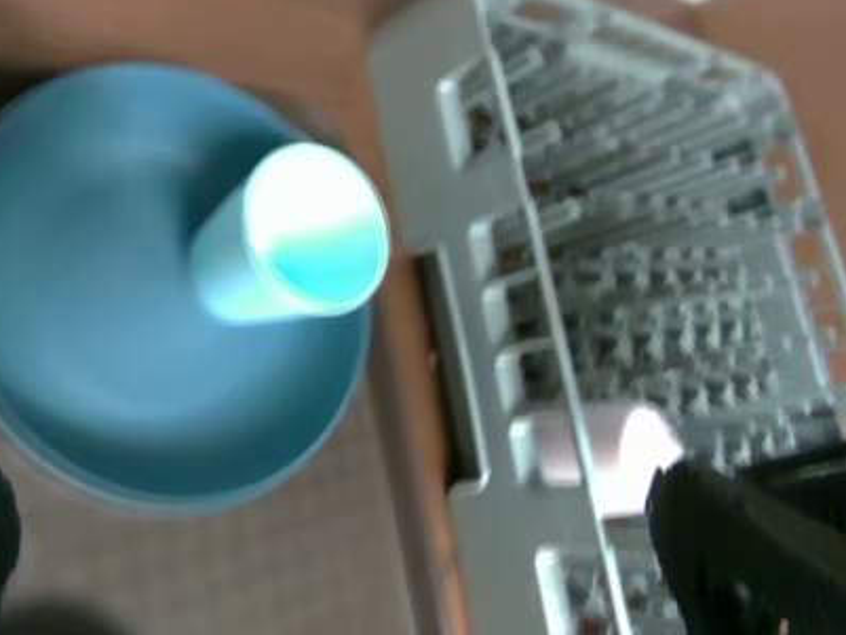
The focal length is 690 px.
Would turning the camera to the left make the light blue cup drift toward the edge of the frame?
No.
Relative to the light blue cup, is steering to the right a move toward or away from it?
Away from.
